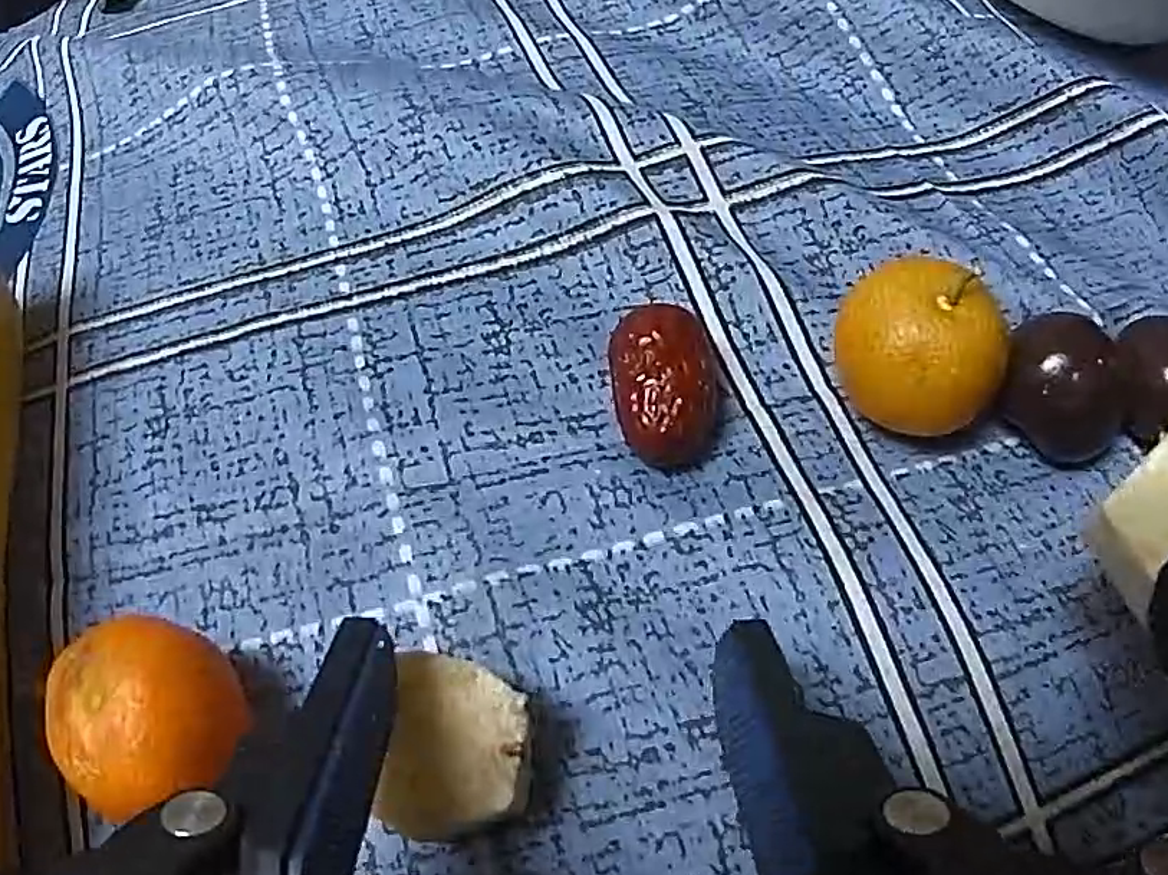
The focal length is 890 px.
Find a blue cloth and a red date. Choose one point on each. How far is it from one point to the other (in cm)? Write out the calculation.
Blue cloth: at (436, 96), depth ~ 20.5 cm
Red date: at (660, 349), depth ~ 15.5 cm
Gap across the image ~ 8.1 cm
Depth gap = 20.5 - 15.5 = 5.0 cm
Distance = sqrt(gap across the image**2 + depth gap**2) = sqrt(8.1**2 + 5.0**2) = 9.5 cm
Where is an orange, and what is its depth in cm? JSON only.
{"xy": [141, 706], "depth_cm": 11.0}
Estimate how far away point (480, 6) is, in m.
0.242
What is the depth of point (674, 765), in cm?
12.9
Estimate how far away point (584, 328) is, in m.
0.179
